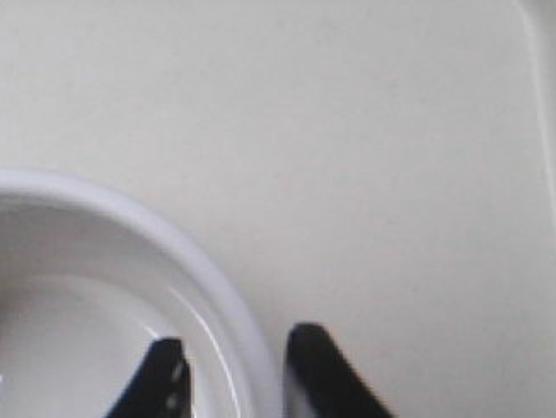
Q1. What distance separates the surface at (538,299) from the camera?
(A) 236mm (B) 391mm
A1. A

Q2. Let me know the depth of the surface at (290,156).
(A) 234mm (B) 109mm (C) 506mm
A2. A

Q3. Kindly provide the distance between the surface at (488,161) and the surface at (290,156).
(A) 27mm (B) 13mm (C) 56mm
A3. C

Q4. The surface at (214,314) or the surface at (488,161): which one is nearer the camera?
(A) the surface at (488,161) (B) the surface at (214,314)
A4. B

Q5. Any idea how far the surface at (538,299) is from the surface at (449,26)?
(A) 82mm (B) 40mm (C) 10mm (D) 19mm
A5. A

Q6. Based on this photo, what's the distance between the surface at (214,314) and the surface at (360,19)?
(A) 421mm (B) 823mm (C) 110mm (D) 215mm
A6. C

Q7. does the camera sit more than 100mm from the surface at (449,26)
(A) No (B) Yes
A7. B

Q8. Checking: how far is the surface at (370,14) from my camera right now?
(A) 173mm (B) 349mm (C) 246mm
A8. C

